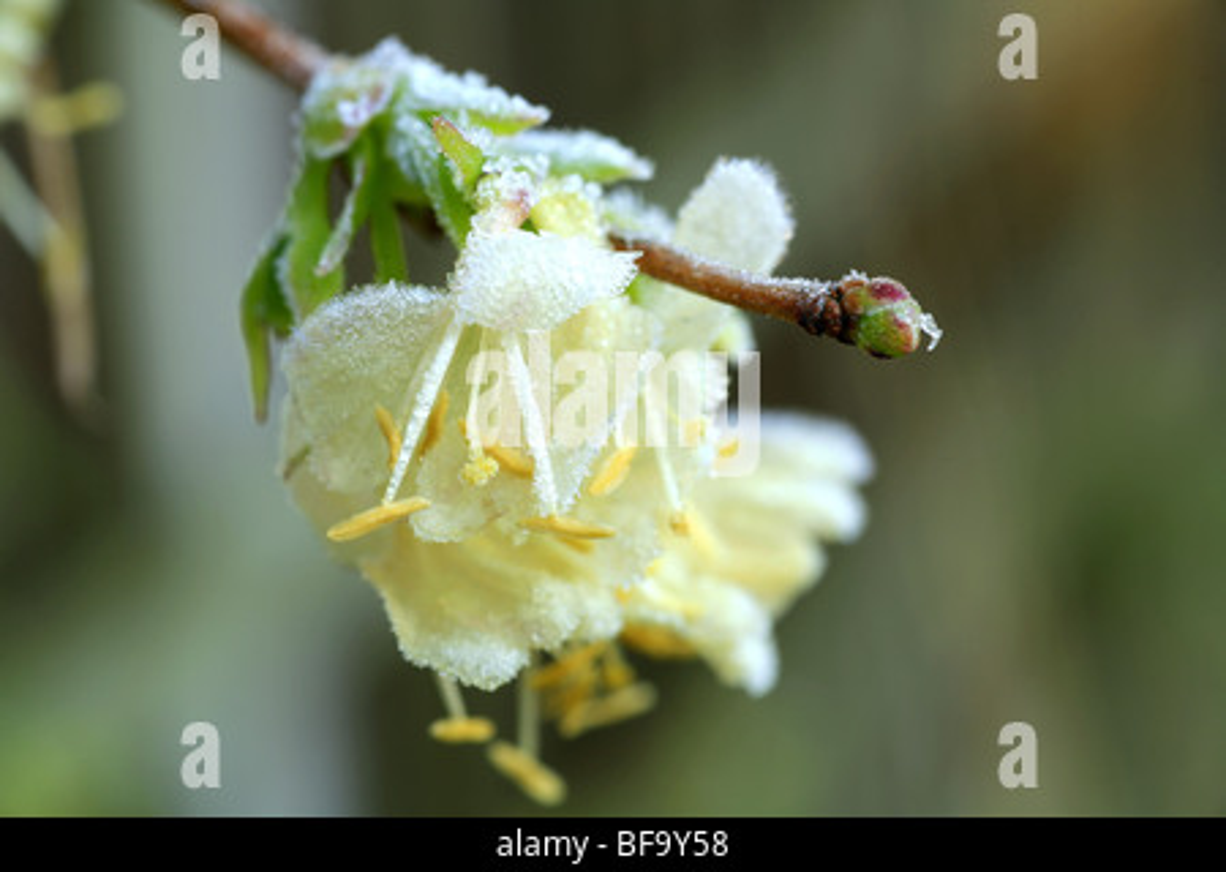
Say the depth of the white flower located at 753,551. No need to be exact.
Roughly 94 mm
